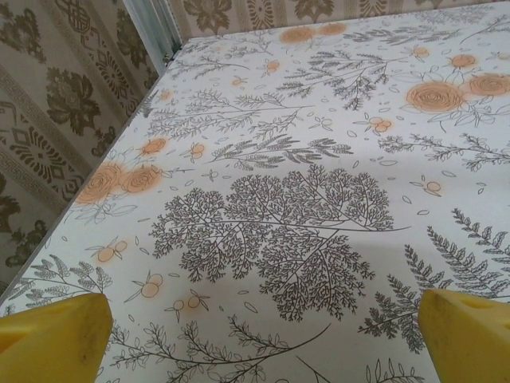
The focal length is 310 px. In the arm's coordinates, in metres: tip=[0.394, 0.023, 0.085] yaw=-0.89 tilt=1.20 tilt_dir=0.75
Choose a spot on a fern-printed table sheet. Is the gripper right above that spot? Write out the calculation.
Fern-printed table sheet: pixel (305, 177)
Going straight down, the gripper lands at: (291, 365)
Error right in the picture ≈ 0.020 m
Error up in the picture ≈ 0.115 m
Picture right, in the arm's axes = (cos(yaw), sin(yaw)) = (cos(-0.89), sin(-0.89)) = (0.629, -0.777)
Picture up, in the arm's axes = (-sin(yaw), cos(yaw)) = (0.777, 0.629)
Move = error right * picture right + error up * picture up = 0.020 * (0.629, -0.777) + 0.115 * (0.777, 0.629) = (0.102, 0.057) m
Goal = tip + move = (0.394, 0.023) + (0.102, 0.057) = (0.496, 0.080) m
Length of the move = sqrt(0.102^2 + 0.057^2) = 0.117 m
Lined up (within 0.02 m)? 0.117 >= 0.02, so no
